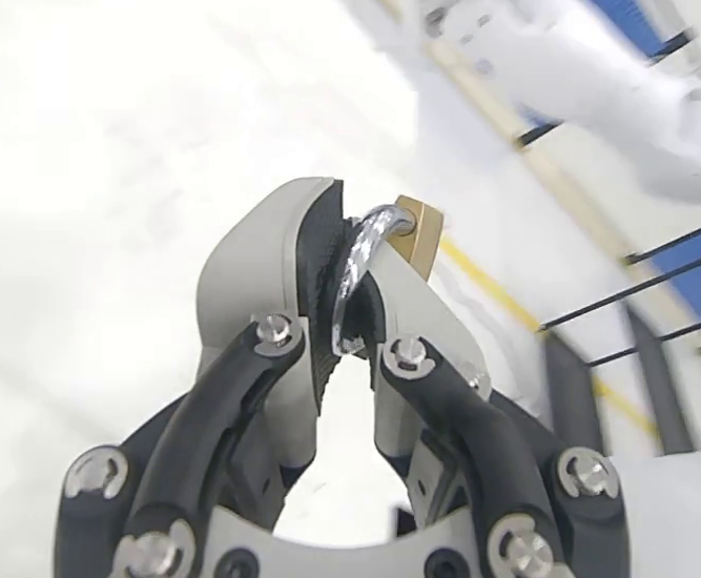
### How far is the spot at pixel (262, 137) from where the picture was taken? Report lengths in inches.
16.2 in

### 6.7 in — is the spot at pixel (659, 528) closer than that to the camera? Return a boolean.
False

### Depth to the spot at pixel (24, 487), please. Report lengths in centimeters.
21.2 cm

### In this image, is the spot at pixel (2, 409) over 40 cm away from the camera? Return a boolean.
False

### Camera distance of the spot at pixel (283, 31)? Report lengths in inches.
20.0 in

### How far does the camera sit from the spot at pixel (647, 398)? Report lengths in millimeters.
1845 mm

